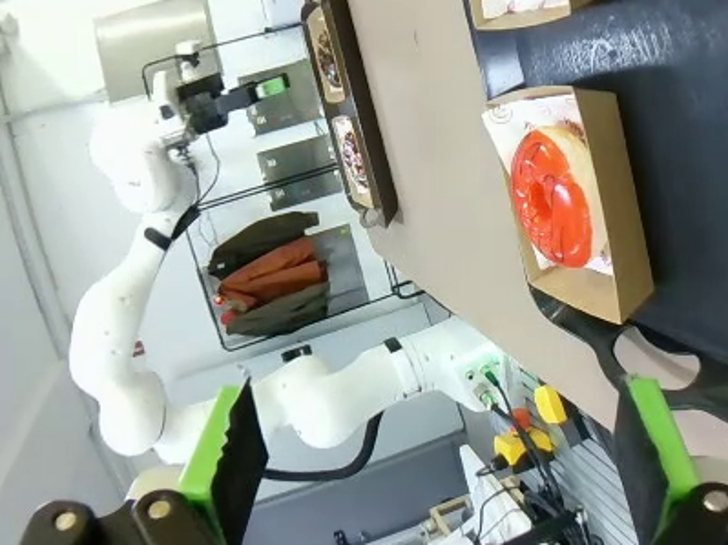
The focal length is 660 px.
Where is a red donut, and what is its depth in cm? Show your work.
Location: (553, 179)
Opposite edges: (541, 128), (569, 267)
Span in the image = sqrt((569 - 541)^2 + (267 - 128)^2) = 142 px
True span: about 9.2 cm
Depth = focal length * true span / span in the image = 660 * 9.2 / 142 = 42.8 cm
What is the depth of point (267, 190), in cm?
440.3
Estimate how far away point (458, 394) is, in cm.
116.3
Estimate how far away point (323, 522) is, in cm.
493.4
